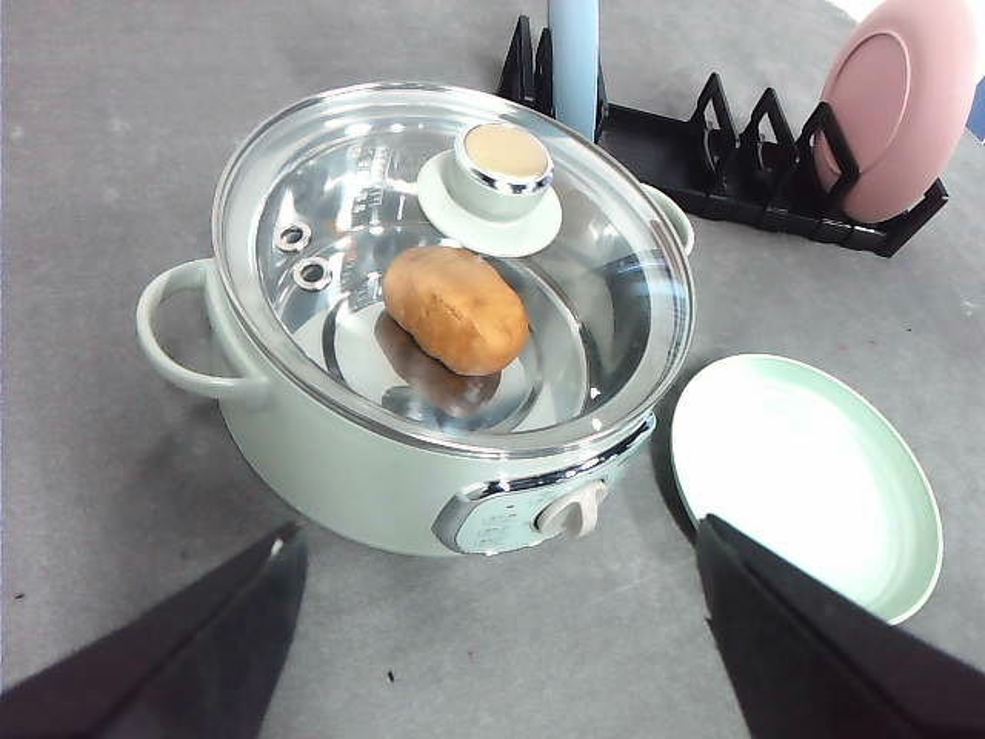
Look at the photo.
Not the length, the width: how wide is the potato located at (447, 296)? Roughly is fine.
61 millimetres
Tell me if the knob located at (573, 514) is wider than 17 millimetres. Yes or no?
Yes
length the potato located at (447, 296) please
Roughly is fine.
90 millimetres
